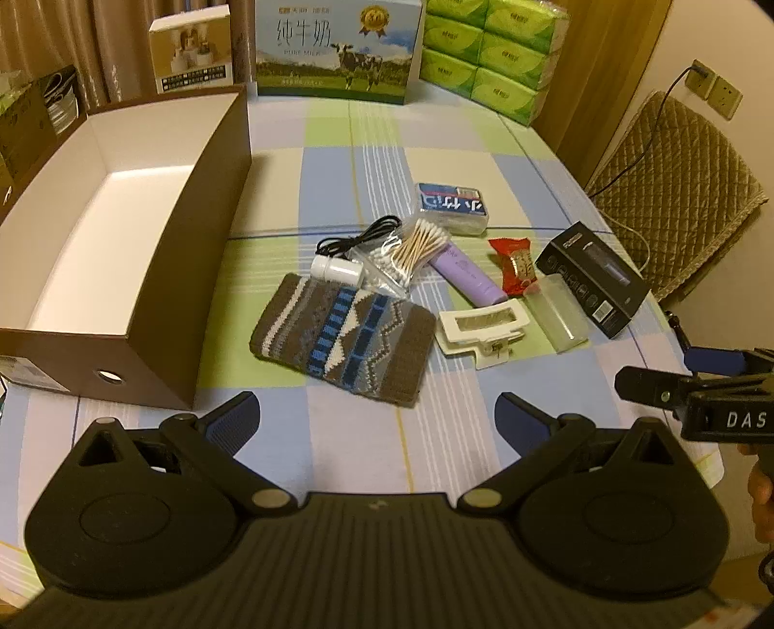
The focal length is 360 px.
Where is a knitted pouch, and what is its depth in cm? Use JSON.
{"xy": [343, 338], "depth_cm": 27.9}
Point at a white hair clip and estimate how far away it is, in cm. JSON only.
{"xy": [483, 329], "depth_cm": 29.4}
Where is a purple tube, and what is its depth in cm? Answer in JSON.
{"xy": [469, 278], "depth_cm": 33.1}
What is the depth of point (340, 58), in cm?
49.1
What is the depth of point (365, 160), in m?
0.457
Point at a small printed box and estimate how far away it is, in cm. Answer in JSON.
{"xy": [191, 49], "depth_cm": 38.9}
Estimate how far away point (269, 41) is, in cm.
45.8
